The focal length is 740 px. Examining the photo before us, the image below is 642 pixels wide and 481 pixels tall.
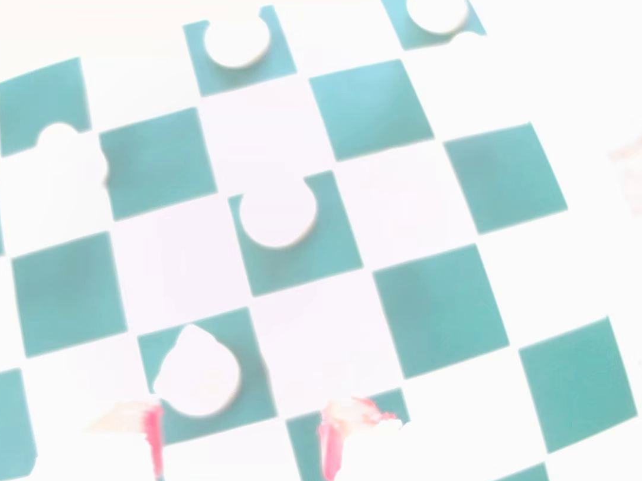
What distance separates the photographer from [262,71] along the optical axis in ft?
0.84

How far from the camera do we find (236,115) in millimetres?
250

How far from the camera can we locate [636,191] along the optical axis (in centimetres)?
24.3

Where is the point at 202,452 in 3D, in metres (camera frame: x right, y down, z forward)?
(-0.034, 0.063, 0.208)

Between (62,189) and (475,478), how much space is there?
0.17 meters

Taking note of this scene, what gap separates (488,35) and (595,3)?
2.34 inches

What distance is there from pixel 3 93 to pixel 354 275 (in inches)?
5.90

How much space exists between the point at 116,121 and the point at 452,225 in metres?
0.12

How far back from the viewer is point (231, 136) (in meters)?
0.25

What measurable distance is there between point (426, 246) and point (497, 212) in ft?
0.09

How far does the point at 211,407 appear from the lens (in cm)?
20.5

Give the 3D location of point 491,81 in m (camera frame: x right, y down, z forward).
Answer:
(0.064, -0.059, 0.257)

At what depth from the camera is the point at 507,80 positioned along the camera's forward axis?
0.26 metres

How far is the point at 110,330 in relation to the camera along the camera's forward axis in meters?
0.22

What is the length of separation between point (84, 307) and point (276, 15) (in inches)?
5.09

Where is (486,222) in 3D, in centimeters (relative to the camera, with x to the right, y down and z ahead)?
(5.5, -0.6, 23.6)

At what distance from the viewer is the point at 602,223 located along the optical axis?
0.779 ft

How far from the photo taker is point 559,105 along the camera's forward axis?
25.4 centimetres
